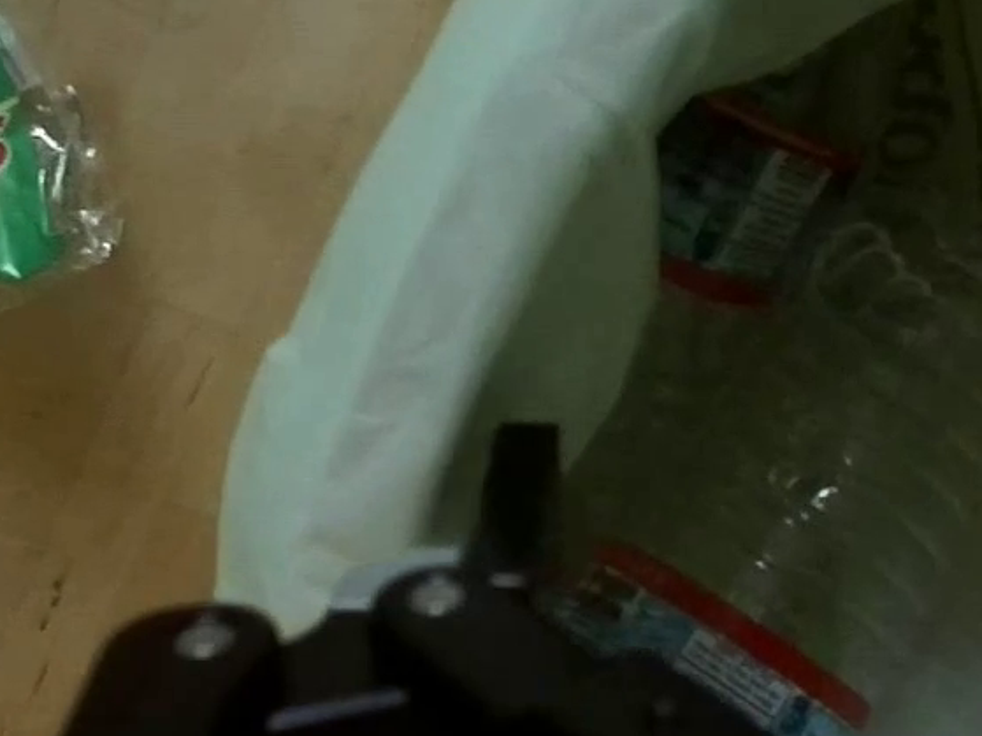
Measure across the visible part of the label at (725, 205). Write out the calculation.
Actual span ≈ 4.0 cm
Edges: (679, 286), (773, 123)
Apparent span = √((773 − 679)² + (286 − 123)²) = 188 px
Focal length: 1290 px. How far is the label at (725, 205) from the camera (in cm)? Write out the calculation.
Depth = focal length × actual span / apparent span = 1290 × 4.0 / 188 = 27.4 cm
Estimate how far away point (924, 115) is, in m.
0.29
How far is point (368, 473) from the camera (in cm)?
14.1
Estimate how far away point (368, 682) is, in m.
0.11
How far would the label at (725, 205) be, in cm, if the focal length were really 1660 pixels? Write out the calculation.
Depth = focal length × actual span / apparent span = 1660 × 4.0 / 188 = 35.3 cm
